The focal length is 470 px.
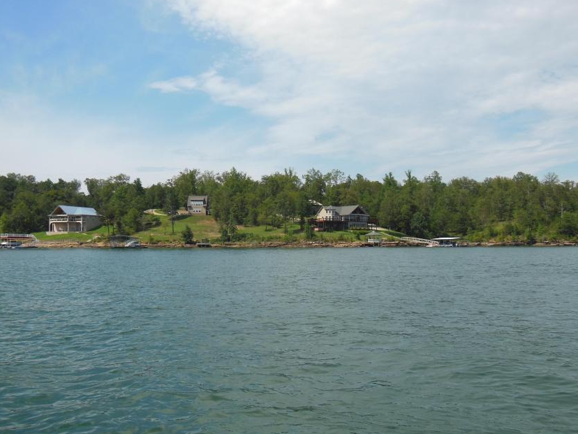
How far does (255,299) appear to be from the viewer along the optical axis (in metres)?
29.9

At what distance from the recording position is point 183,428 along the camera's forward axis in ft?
33.6

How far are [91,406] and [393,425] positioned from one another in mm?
7296

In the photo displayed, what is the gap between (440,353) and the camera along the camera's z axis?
16.4 m

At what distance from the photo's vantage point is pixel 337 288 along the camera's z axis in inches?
1391

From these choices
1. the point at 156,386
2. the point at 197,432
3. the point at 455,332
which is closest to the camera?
the point at 197,432

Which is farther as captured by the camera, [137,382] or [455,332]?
[455,332]

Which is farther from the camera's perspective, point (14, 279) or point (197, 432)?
point (14, 279)

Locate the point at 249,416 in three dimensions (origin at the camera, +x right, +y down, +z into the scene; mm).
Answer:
(-929, 4689, 10921)

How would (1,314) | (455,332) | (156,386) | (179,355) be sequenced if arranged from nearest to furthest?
(156,386) < (179,355) < (455,332) < (1,314)

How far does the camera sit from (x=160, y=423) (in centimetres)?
1045

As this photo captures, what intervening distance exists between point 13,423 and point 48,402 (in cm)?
130

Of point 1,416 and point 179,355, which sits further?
point 179,355

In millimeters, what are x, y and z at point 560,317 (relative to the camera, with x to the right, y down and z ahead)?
(13273, 4961, 23301)

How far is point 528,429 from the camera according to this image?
406 inches

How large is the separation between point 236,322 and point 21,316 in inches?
451

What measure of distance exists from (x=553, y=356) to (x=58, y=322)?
21.1m

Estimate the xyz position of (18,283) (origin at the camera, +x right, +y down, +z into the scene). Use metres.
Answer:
(-23.68, 5.85, 40.50)

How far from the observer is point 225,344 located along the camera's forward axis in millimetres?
17587

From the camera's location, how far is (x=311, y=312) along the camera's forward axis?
24740 mm

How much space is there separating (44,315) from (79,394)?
14013mm

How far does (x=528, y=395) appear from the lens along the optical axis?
12.4m

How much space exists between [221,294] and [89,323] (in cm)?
1114
